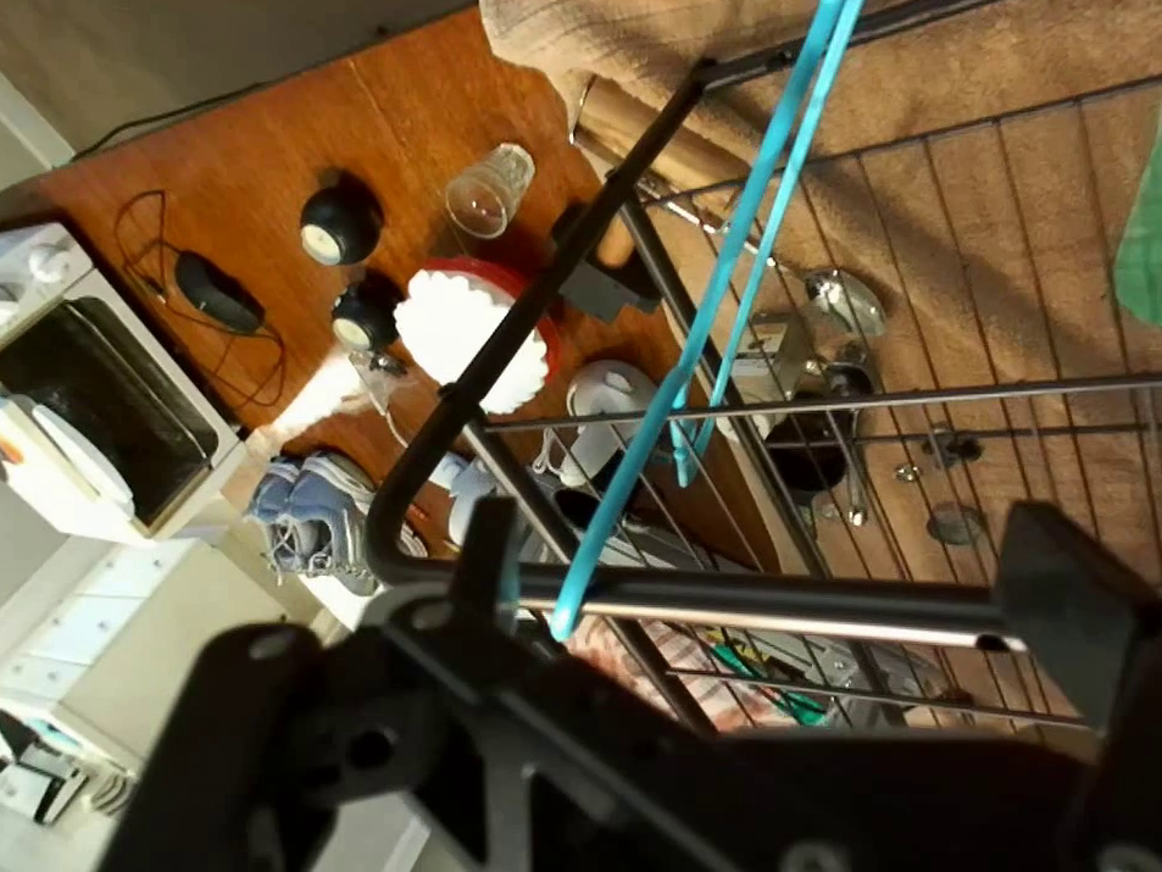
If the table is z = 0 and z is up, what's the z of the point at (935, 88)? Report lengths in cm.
1.5
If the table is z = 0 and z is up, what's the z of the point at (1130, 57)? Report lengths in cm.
1.8
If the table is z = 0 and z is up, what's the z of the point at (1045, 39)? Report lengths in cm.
1.9
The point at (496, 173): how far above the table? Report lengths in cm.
4.3
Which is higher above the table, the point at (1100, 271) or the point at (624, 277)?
point at (624, 277)
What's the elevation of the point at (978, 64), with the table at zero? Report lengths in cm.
1.7
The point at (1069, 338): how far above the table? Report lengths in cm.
0.0
